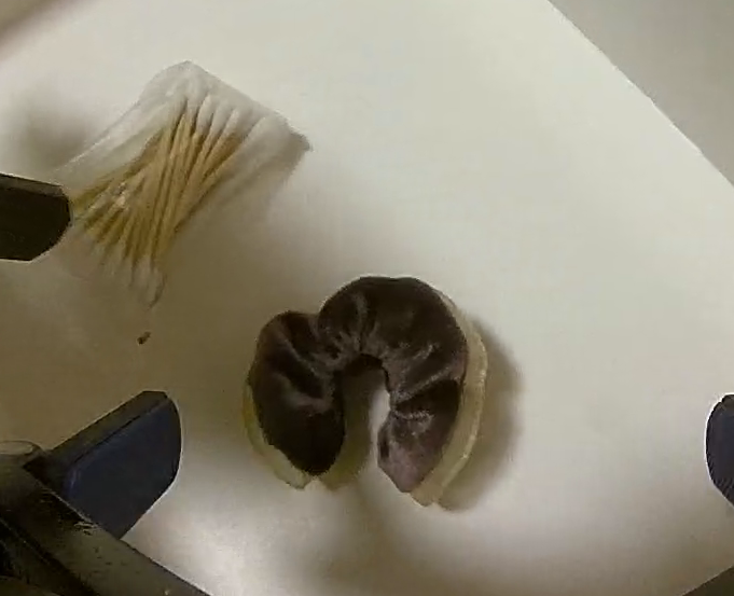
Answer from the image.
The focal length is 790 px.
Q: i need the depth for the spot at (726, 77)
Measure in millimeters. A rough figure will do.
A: 201
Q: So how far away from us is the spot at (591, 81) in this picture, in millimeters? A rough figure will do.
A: 259
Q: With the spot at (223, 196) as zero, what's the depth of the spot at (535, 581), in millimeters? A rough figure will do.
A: -40
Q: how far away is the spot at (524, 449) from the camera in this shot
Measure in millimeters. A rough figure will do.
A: 228
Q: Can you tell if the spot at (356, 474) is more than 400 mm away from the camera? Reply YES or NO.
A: NO
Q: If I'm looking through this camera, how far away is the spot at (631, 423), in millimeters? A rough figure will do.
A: 226
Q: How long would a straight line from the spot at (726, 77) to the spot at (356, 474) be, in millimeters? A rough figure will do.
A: 153
